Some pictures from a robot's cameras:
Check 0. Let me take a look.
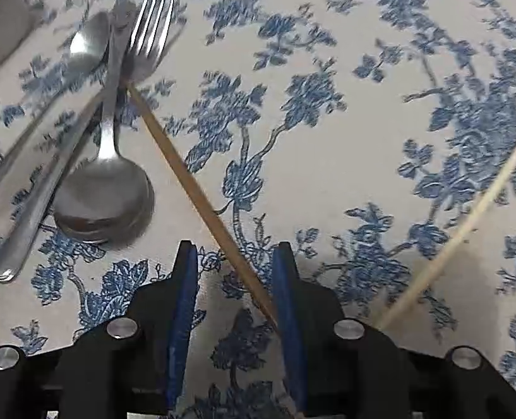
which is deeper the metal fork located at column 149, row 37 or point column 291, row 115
metal fork located at column 149, row 37

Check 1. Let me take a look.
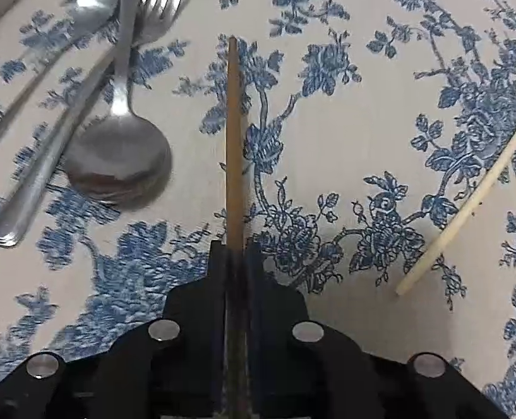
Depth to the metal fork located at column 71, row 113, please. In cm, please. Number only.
16.4

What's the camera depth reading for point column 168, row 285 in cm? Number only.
14.1

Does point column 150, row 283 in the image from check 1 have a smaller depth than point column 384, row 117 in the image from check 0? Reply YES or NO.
YES

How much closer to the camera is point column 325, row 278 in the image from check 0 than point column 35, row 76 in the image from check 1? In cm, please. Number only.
3.0

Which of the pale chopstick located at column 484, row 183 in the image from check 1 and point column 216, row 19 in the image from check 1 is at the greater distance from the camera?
point column 216, row 19 in the image from check 1

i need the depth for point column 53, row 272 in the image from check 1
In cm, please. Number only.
14.0

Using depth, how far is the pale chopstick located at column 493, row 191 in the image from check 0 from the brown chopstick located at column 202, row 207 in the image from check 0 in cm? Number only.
12.9

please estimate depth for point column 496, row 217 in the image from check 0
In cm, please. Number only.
15.0

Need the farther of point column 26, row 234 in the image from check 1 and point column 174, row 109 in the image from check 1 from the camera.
point column 174, row 109 in the image from check 1

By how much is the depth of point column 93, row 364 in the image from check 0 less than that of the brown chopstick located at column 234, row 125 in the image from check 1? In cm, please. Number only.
9.3

